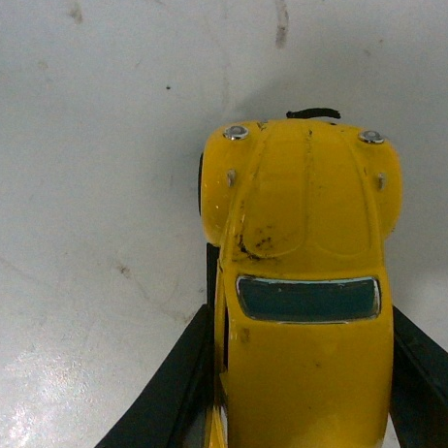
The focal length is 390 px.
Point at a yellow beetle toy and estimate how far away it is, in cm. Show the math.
Position in the image: (302, 229)
Endpoints: (215, 285), (389, 285)
Size in the image = 389 - 215 = 174 px
Physical size ≈ 3.6 cm
Depth = focal length × physical size / size in the image = 390 × 3.6 / 174 = 8.1 cm
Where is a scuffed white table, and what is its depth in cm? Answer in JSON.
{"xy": [60, 180], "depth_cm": 10.7}
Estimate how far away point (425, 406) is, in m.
0.069
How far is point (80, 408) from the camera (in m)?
0.117
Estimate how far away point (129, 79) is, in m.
0.104
